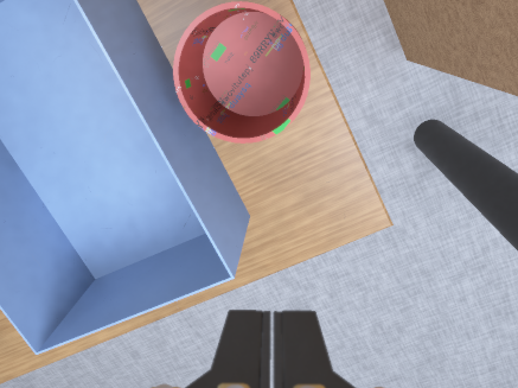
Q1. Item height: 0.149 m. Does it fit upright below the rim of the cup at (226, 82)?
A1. no

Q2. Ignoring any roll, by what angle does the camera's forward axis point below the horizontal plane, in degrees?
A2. 68

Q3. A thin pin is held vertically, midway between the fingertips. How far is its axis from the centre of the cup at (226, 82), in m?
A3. 0.061

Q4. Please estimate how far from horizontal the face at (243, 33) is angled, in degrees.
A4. 0

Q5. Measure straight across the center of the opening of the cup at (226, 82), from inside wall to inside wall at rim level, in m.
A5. 0.079

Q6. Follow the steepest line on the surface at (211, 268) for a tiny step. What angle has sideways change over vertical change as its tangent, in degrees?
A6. 0

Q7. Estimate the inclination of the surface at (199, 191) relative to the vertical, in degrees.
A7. 0

